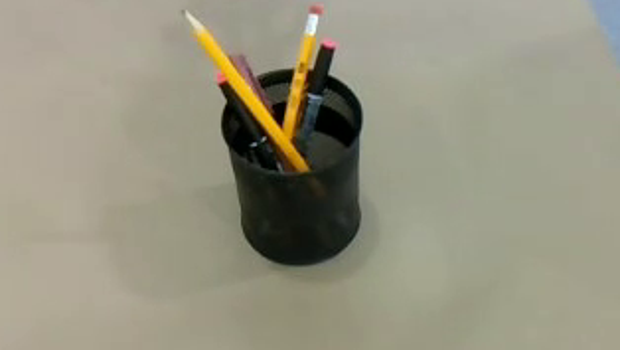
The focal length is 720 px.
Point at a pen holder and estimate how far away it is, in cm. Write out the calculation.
Position in the image: (303, 216)
Opposite edges: (237, 188), (357, 163)
Apparent size = sqrt((357 - 237)^2 + (188 - 163)^2) = 123 px
Physical size ≈ 7.4 cm
Distance = focal length * physical size / apparent size = 720 * 7.4 / 123 = 43.3 cm
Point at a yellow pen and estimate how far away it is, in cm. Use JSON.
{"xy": [289, 153], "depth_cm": 40.3}
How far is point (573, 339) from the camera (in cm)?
45.0
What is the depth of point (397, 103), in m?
0.55
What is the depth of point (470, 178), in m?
0.51
